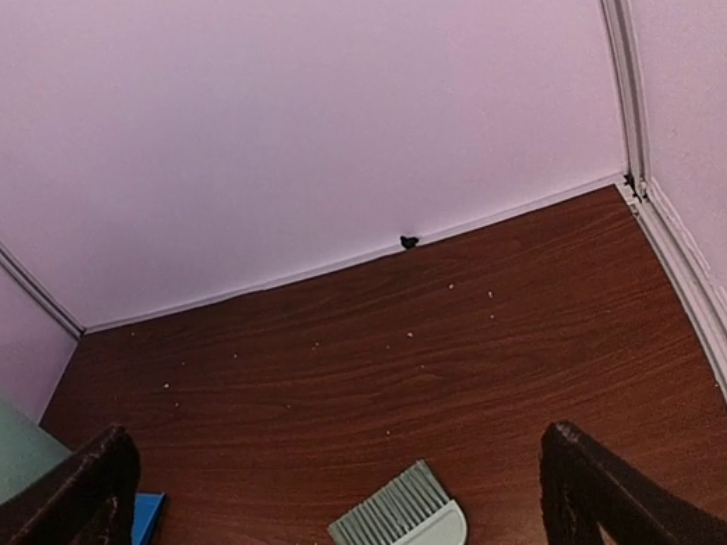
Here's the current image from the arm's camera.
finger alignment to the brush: 3 inches to the right and 14 inches down
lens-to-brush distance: 16 inches
